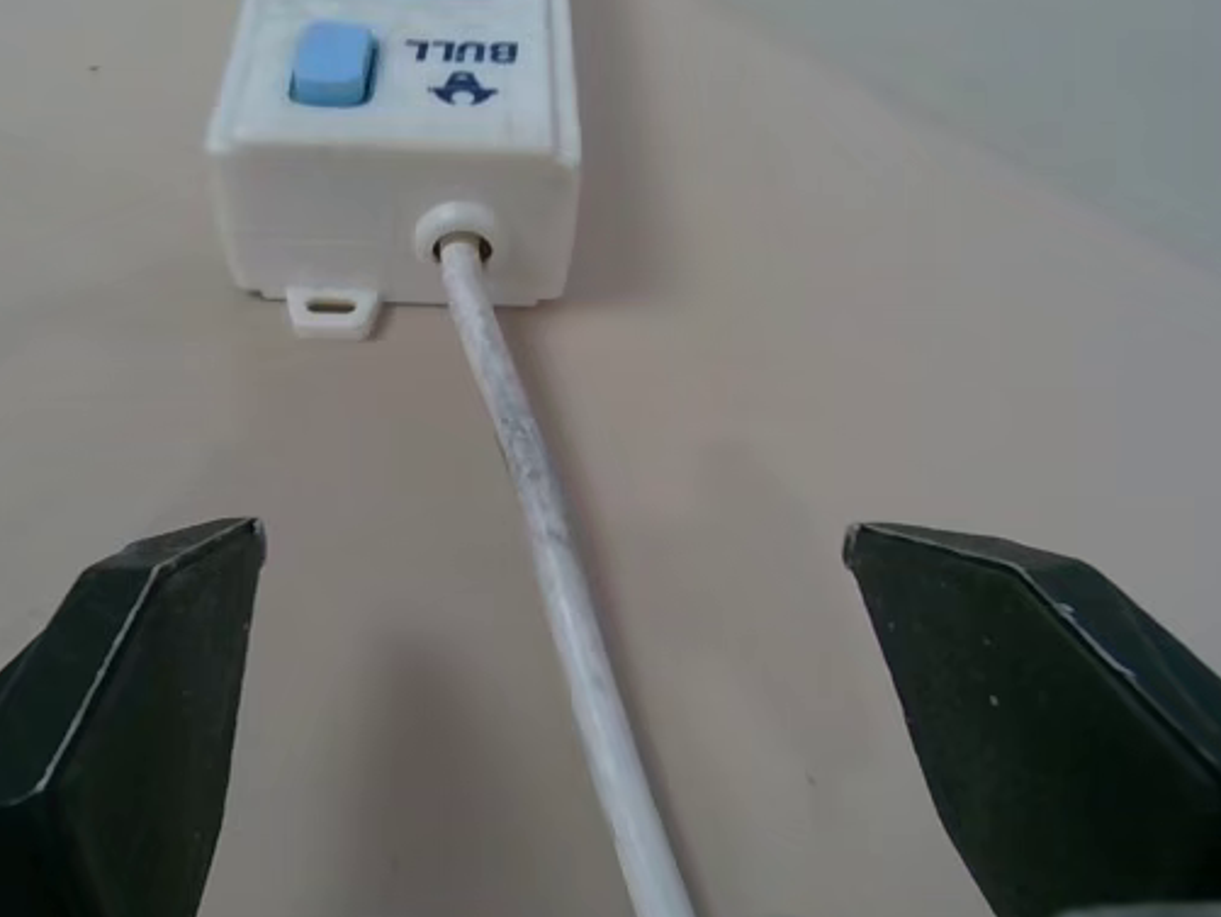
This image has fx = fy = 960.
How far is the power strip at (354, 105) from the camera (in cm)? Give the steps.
True size ≈ 5.9 cm
Edge pixels: (217, 105), (575, 105)
Size in pixels = 575 - 217 = 358 px
Depth = focal length · true size / size in pixels = 960 · 5.9 / 358 = 15.8 cm
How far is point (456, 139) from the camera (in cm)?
15.2
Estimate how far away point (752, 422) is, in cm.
17.5
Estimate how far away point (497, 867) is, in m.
0.126
